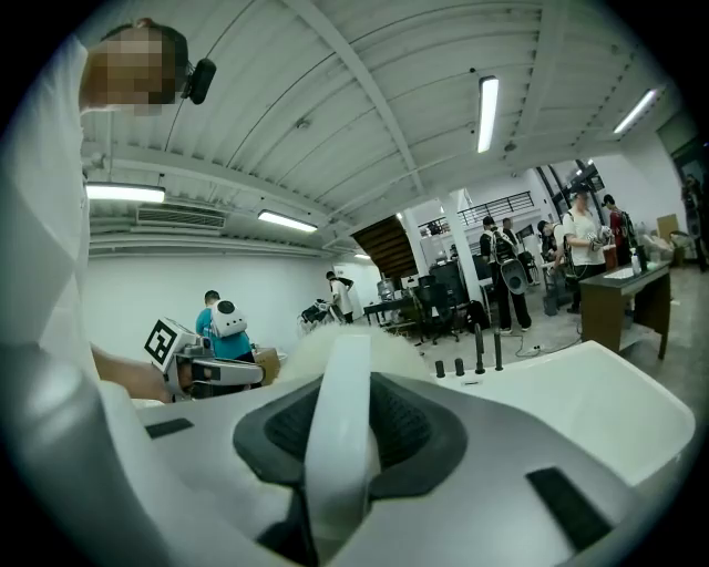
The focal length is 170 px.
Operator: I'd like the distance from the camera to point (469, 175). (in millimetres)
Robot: 2603 mm.
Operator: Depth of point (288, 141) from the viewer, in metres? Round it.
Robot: 1.51 m.
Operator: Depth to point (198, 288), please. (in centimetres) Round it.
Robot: 218 cm.
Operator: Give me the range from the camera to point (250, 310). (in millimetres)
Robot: 2898 mm.
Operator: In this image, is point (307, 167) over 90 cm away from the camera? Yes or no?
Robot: Yes.
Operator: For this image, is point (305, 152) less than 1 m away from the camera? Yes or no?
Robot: No.
